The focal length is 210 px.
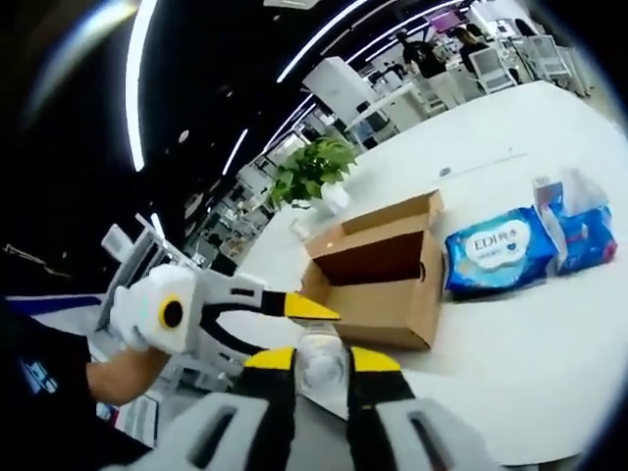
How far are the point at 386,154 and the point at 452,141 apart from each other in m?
0.398

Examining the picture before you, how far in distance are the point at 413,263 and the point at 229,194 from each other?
6642 mm

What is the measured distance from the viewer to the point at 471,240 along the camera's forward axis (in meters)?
0.261

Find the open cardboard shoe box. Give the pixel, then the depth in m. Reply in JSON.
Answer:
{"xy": [378, 280], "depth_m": 0.421}

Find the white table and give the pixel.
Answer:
(550, 343)

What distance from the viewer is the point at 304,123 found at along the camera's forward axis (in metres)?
5.387

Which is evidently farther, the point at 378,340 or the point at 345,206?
the point at 345,206

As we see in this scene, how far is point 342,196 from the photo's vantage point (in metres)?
0.821

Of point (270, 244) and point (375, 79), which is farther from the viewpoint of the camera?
point (375, 79)

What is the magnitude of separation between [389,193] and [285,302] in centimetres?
56.1

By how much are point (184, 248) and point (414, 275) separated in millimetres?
6598

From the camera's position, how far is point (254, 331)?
69.5cm

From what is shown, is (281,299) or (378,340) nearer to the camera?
(281,299)

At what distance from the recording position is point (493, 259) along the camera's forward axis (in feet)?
0.705

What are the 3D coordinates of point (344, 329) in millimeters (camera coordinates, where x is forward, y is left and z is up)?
(309, -33, -121)

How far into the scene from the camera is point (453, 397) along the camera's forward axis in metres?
0.171

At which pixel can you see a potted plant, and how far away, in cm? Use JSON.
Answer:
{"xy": [312, 169], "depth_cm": 70.1}

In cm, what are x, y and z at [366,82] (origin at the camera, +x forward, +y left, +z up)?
(424.7, -119.5, 473.6)

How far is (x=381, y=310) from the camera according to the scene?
1.182 feet

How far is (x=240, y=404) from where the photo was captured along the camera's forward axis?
50 mm
